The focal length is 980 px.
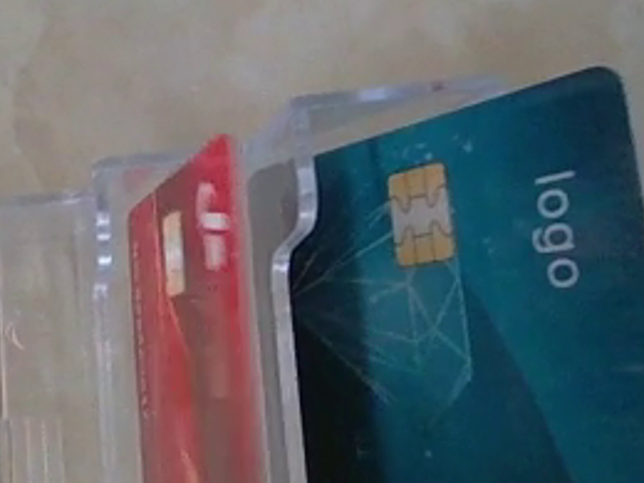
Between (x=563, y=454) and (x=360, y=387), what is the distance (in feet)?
0.089

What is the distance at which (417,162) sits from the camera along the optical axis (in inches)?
4.50

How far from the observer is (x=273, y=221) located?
11.7cm

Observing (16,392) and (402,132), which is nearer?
(402,132)

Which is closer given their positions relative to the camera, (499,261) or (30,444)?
(499,261)

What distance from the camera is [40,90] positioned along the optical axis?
20.1 cm

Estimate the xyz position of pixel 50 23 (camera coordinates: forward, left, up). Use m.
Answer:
(0.204, 0.059, 0.047)

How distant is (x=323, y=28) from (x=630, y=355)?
13.0 cm

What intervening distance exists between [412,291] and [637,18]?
0.130 meters

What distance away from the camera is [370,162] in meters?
0.119

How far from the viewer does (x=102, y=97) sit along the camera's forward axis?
0.203 m

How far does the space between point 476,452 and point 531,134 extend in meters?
0.034

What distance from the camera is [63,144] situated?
0.200 metres

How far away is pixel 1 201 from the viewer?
7.75 inches

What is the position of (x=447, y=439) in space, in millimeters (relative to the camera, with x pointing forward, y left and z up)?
(111, -13, -21)

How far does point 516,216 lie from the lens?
0.105 meters
